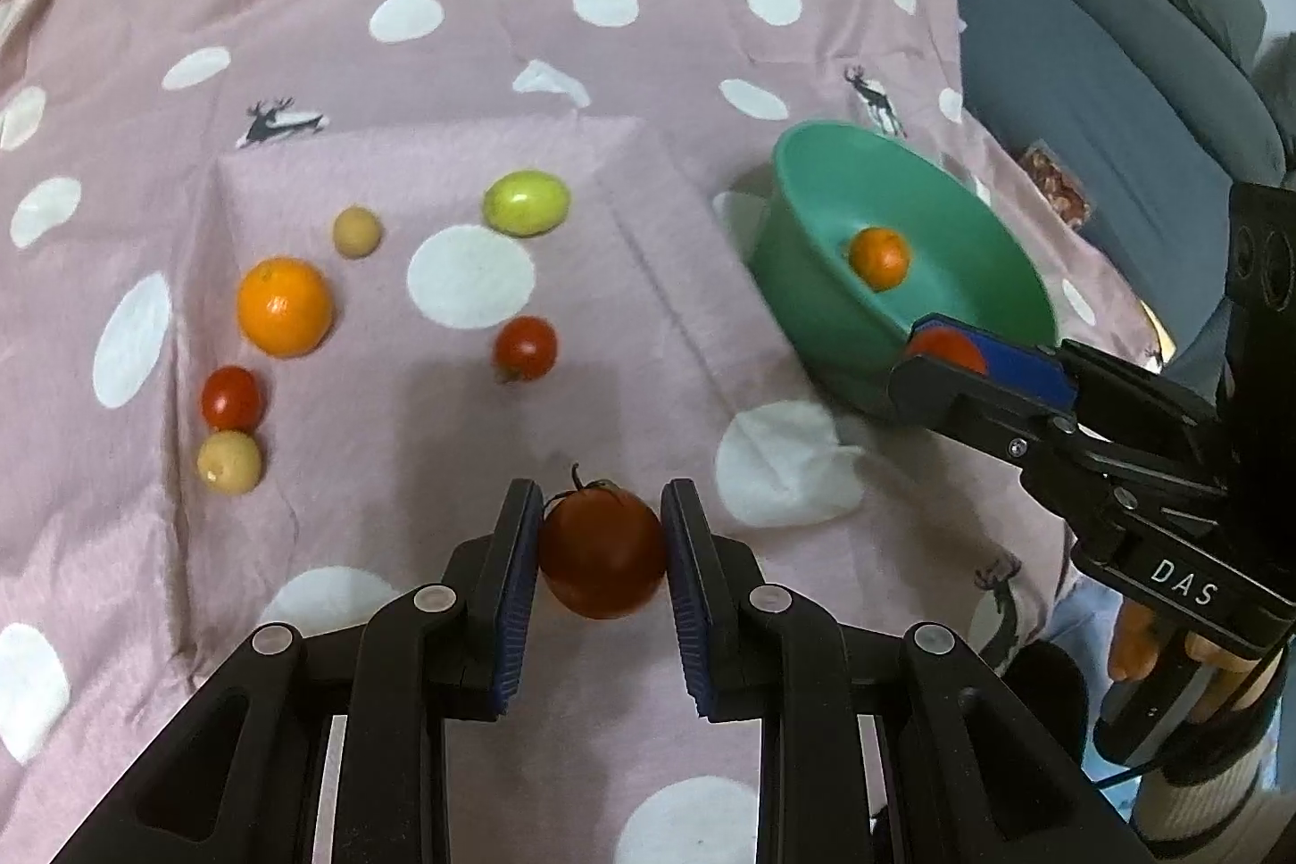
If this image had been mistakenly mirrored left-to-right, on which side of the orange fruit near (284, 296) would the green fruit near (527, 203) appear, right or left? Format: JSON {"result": "left"}
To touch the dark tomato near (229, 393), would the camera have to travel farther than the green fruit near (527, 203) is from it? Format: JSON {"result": "no"}
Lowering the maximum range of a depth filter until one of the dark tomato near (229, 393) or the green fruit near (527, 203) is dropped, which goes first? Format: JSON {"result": "the green fruit"}
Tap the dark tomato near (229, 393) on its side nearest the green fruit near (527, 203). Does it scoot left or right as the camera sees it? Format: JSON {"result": "left"}
